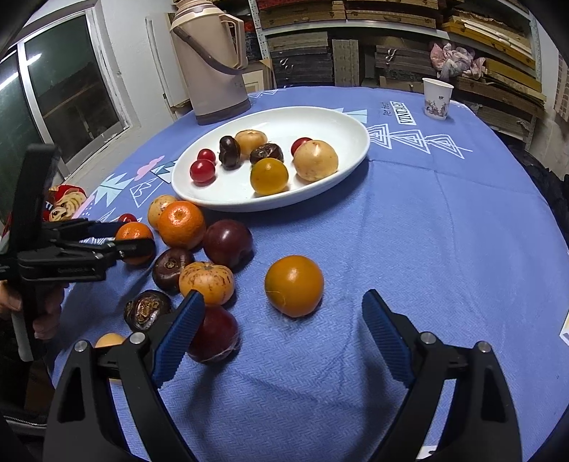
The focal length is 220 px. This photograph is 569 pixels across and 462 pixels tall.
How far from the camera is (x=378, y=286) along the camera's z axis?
5.75 inches

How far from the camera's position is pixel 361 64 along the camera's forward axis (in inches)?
42.89

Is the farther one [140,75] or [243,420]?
[140,75]

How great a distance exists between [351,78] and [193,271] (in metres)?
1.457

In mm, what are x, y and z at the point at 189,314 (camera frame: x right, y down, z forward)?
(-46, 40, 95)

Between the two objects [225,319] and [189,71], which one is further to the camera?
[189,71]

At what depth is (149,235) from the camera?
7.87 inches

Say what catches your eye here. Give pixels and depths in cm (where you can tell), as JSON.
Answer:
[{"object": "beige thermos", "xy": [214, 61], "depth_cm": 37.4}, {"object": "yellow-orange fruit", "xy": [294, 286], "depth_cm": 12.6}, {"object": "pale orange fruit", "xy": [110, 340]}, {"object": "blue patterned tablecloth", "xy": [412, 231], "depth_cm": 17.3}, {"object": "paper cup", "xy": [436, 98], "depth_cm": 31.4}]

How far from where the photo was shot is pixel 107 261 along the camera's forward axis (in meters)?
0.129

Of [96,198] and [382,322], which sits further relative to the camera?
[96,198]

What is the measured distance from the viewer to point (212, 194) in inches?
9.74

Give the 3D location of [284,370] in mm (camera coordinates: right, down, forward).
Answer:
(0, 86, 118)

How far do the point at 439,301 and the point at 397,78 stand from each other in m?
1.380

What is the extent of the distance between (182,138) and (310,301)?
20.15 inches

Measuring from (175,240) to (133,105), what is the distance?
148.7cm

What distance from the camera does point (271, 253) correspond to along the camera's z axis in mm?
185

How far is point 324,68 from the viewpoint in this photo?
3.614 feet

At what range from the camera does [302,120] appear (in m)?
0.335
